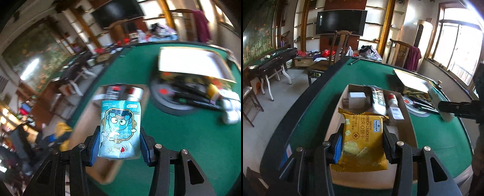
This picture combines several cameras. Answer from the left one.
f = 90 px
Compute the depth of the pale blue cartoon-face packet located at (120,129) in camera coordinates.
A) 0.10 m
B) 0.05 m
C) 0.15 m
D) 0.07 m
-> A) 0.10 m
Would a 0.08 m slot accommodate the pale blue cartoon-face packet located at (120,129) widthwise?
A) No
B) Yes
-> B) Yes
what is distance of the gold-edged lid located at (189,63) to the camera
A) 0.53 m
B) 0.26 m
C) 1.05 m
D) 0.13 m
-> B) 0.26 m
